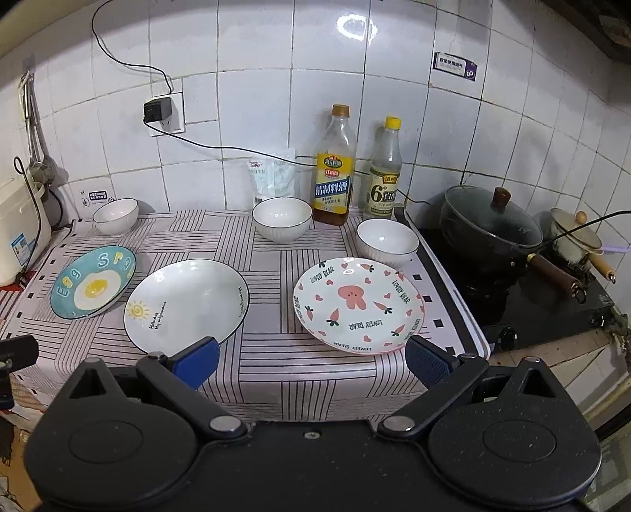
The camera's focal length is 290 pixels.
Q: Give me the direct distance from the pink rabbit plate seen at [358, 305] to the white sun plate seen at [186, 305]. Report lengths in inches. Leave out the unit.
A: 10.9
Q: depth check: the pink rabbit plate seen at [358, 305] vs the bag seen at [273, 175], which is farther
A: bag
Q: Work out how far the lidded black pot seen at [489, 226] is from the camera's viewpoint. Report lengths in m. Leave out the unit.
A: 0.506
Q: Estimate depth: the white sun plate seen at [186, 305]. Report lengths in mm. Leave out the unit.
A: 441
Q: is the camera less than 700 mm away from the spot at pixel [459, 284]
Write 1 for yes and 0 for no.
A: 1
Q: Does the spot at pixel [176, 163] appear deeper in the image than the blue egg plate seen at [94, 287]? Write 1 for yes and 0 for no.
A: 1
